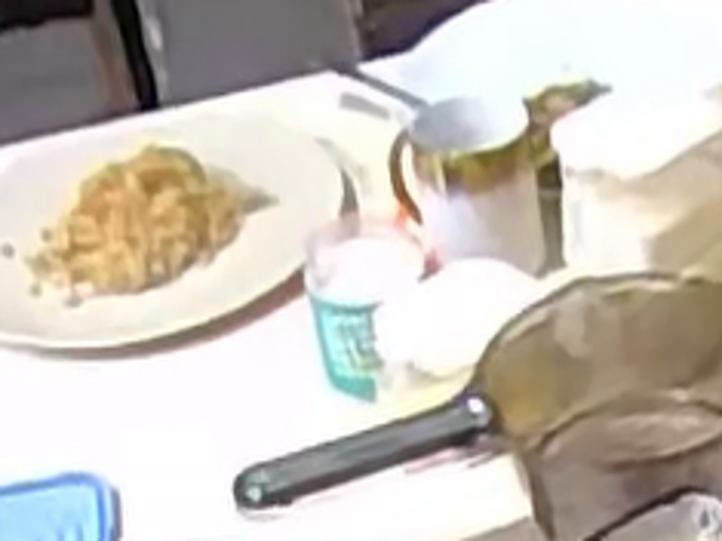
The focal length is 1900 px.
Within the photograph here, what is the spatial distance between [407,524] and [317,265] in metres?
0.195

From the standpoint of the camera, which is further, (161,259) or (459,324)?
(161,259)

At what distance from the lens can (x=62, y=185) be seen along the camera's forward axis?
4.105 feet

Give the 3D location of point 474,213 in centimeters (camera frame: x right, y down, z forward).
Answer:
(6.7, -3.3, 112.9)

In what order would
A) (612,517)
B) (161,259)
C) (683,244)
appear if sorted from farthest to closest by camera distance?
(161,259)
(683,244)
(612,517)

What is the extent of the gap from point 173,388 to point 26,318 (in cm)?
12.6

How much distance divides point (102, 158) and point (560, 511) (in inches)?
19.13

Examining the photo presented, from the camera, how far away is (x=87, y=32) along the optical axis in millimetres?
2470

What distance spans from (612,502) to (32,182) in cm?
53.3

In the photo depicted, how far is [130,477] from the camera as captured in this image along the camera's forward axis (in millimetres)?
1124

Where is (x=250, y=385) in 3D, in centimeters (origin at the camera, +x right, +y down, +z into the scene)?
(-6.2, 6.5, 110.8)

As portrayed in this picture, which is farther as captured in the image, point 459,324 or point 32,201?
point 32,201

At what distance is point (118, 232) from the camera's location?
47.88 inches

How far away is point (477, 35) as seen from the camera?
4.567 feet

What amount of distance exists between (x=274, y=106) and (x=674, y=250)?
0.409 metres

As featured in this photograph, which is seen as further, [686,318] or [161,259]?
[161,259]

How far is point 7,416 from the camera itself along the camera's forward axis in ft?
3.752

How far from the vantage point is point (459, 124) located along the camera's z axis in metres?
1.210

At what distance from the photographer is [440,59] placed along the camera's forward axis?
1406 mm

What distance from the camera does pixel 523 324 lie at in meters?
1.003

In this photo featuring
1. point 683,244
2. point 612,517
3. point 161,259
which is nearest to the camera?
point 612,517

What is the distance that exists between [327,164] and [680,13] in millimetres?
294

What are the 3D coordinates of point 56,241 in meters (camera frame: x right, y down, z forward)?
(-0.186, -0.019, 1.217)
